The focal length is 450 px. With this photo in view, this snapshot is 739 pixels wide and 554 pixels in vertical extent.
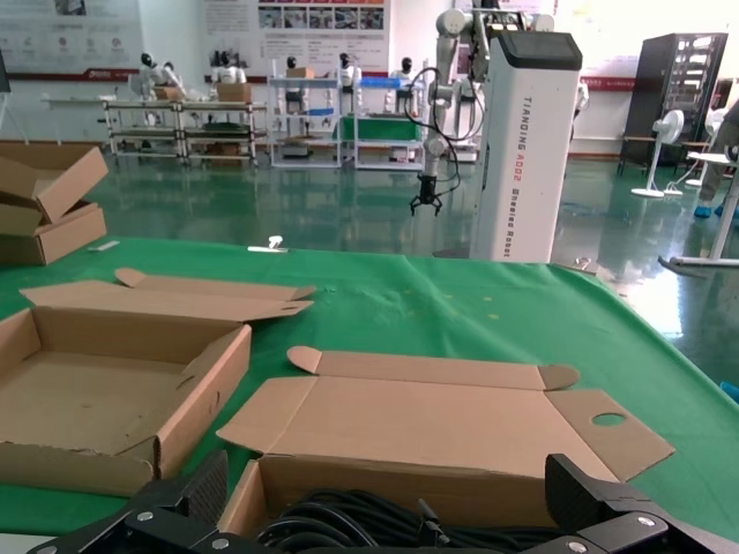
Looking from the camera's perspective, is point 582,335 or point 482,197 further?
point 482,197

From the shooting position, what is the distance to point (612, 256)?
9.347 feet

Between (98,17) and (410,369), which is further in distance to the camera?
(98,17)

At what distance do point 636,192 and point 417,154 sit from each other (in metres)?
2.371

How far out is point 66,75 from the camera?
18.305ft

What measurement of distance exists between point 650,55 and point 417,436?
20.683 ft

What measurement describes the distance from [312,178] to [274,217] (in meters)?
1.522

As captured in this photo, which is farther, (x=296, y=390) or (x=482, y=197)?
(x=482, y=197)

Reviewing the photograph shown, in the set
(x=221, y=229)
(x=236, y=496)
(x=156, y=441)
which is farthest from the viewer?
(x=221, y=229)

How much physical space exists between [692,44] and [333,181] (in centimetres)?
414.1

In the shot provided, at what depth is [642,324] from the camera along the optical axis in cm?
59.9

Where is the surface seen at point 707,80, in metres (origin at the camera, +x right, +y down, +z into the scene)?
(3.692, -2.187, 4.920)

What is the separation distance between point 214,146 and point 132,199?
185.1cm

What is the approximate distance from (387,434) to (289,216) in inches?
131.41

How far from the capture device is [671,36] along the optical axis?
4.847m

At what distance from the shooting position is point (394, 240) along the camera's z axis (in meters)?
3.103

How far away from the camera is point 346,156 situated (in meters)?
5.445

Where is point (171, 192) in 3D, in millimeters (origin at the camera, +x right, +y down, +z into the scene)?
(-1833, -794, 4125)

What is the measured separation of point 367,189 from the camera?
452.9cm

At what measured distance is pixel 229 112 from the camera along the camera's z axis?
17.619ft

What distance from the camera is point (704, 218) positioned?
373.2cm

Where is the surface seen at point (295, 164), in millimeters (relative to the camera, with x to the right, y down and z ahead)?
(-900, -1345, 5316)

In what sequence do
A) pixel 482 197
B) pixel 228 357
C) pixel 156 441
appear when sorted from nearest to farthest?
pixel 156 441, pixel 228 357, pixel 482 197
